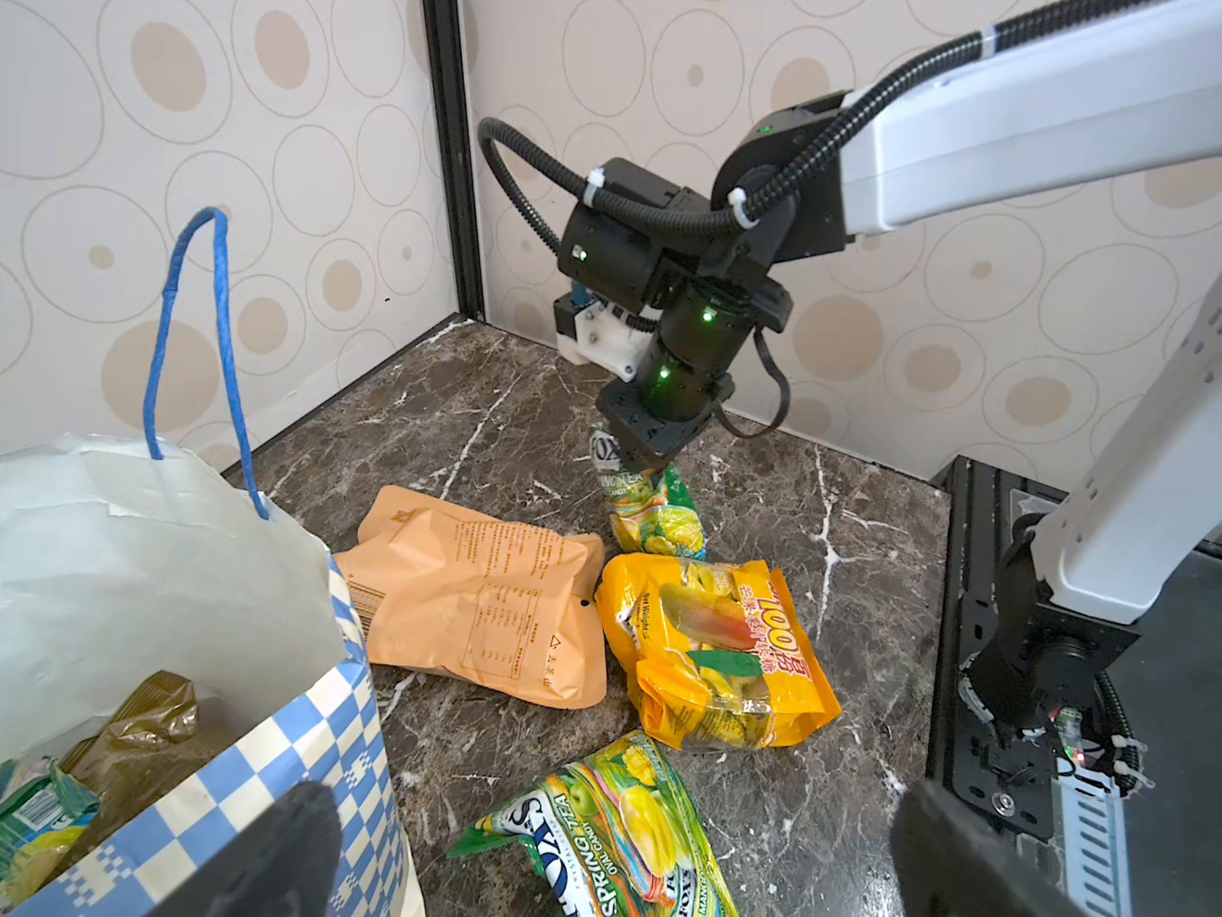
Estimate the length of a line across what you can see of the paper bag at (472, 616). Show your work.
Actual span ≈ 12.6 cm
Endpoints: (458, 676), (496, 519)
Apparent span = √((496 − 458)² + (676 − 519)²) = 162 px
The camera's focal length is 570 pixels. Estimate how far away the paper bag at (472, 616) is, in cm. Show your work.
Depth = focal length × actual span / apparent span = 570 × 12.6 / 162 = 44.3 cm
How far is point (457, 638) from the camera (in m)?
0.45
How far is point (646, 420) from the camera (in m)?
0.41
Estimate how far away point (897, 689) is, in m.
0.49
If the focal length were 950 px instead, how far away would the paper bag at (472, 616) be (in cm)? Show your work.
Depth = focal length × actual span / apparent span = 950 × 12.6 / 162 = 73.9 cm
